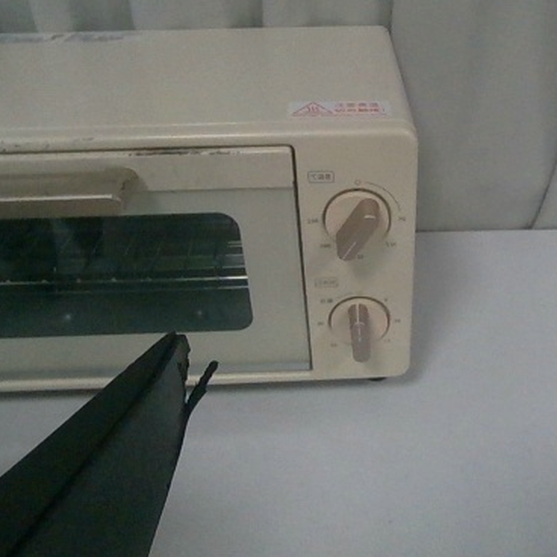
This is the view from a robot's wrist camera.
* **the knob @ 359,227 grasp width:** 34 mm
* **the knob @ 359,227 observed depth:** 323 mm
